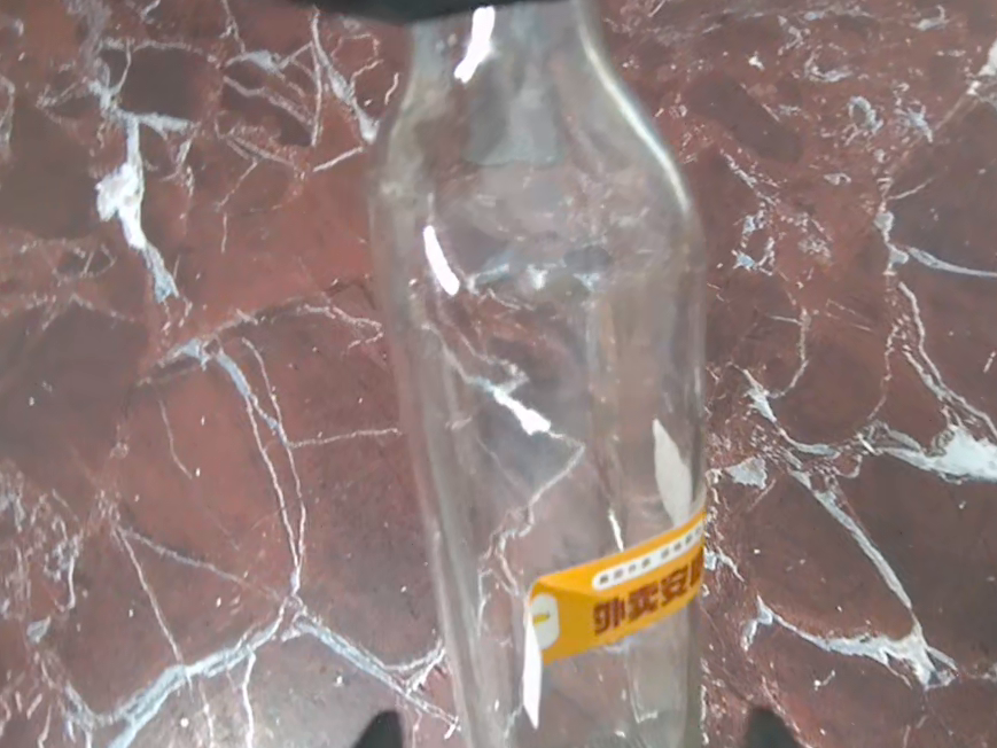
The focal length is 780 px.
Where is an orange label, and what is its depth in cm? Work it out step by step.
Pixel: (606, 598)
Endpoints: (533, 629), (702, 556)
Apparent size = sqrt((702 - 533)**2 + (629 - 556)**2) = 184 px
Actual size ~ 3.5 cm
Distance = focal length * actual size / apparent size = 780 * 3.5 / 184 = 14.8 cm
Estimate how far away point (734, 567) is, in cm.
26.4
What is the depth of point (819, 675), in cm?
25.2
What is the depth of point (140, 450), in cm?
29.6
